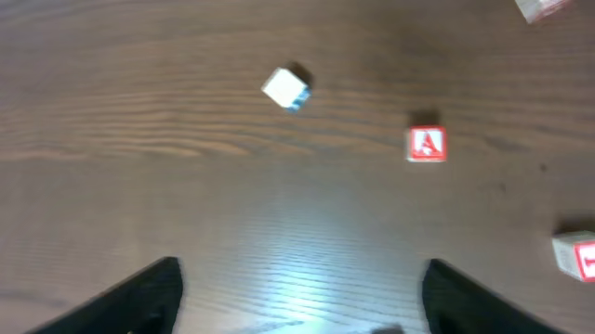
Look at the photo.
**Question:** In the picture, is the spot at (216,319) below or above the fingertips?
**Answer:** Below

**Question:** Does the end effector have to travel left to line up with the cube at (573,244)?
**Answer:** No

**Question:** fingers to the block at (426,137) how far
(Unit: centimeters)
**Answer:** 21.7

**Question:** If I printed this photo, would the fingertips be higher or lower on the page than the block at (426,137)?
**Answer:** Lower

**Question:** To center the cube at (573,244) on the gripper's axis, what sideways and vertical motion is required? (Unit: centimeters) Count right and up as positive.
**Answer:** (22.9, -9.5)

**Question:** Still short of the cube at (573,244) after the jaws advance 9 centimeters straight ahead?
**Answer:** Yes

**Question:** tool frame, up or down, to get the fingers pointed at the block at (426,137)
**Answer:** down

